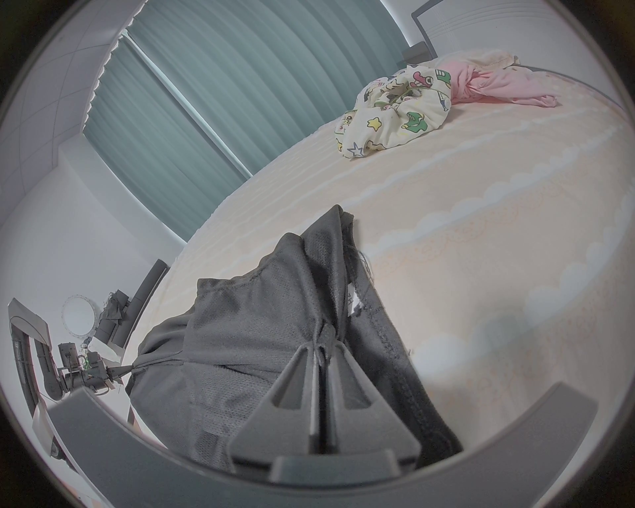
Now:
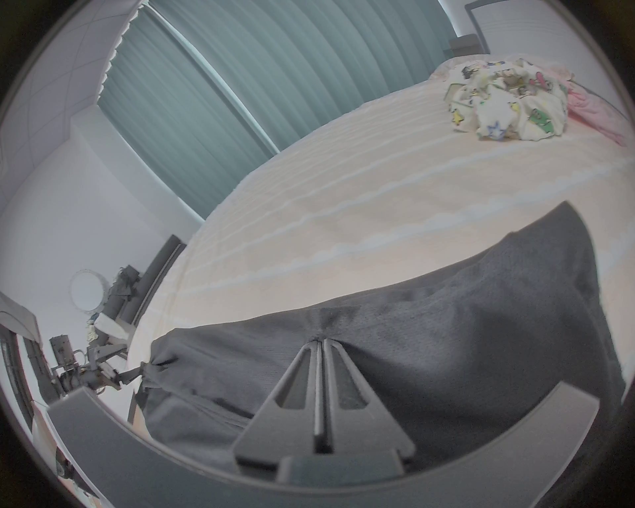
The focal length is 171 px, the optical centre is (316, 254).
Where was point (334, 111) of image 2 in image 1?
[299, 134]
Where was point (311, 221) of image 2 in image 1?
[238, 242]
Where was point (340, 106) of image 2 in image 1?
[303, 129]
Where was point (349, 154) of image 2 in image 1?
[278, 185]
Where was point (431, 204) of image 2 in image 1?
[288, 223]
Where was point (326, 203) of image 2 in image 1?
[248, 228]
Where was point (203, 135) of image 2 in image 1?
[182, 164]
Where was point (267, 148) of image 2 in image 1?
[241, 174]
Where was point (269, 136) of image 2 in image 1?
[242, 162]
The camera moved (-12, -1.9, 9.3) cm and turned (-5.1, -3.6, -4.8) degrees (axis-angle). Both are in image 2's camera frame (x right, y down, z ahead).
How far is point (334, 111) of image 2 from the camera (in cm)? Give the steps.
In image 1: (299, 134)
Lens distortion: too large to triangulate
Depth ~ 109.8 cm
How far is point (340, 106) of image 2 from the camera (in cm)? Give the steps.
In image 1: (303, 129)
Lens distortion: too large to triangulate
Depth ~ 106.5 cm
